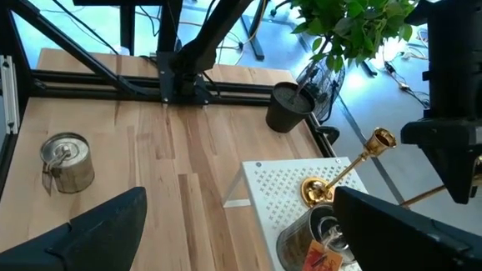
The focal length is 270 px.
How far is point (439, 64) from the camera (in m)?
0.282
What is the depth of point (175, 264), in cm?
48.3
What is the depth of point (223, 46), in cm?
261.1
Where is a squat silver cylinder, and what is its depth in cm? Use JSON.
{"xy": [66, 153], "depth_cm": 45.9}
